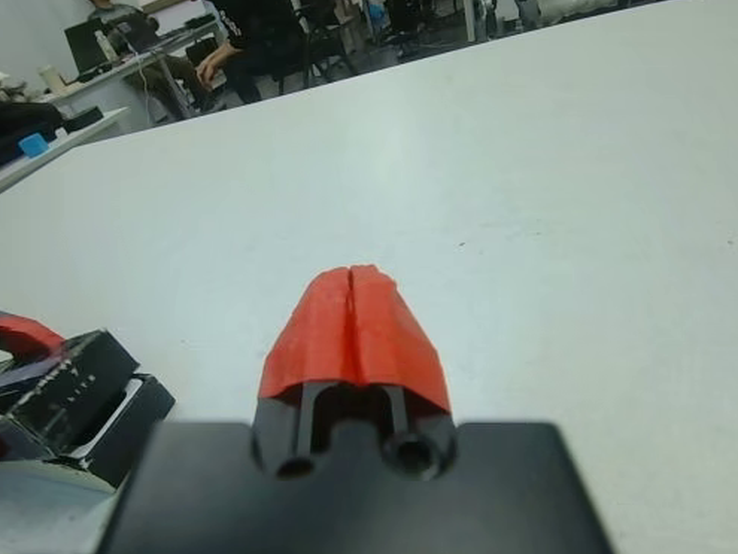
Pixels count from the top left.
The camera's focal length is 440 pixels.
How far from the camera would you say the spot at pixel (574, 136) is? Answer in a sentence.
Measured from the camera, the spot at pixel (574, 136) is 32.0cm away.
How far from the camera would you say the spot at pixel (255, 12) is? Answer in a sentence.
Measured from the camera, the spot at pixel (255, 12) is 210.8cm away.
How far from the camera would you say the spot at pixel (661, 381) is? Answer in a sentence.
Measured from the camera, the spot at pixel (661, 381) is 15.1cm away.
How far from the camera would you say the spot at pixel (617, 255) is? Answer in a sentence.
Measured from the camera, the spot at pixel (617, 255) is 20.9cm away.
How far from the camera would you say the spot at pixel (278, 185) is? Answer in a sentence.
Measured from the camera, the spot at pixel (278, 185) is 41.2cm away.
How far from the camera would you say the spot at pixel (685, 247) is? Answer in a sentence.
Measured from the camera, the spot at pixel (685, 247) is 20.1cm away.
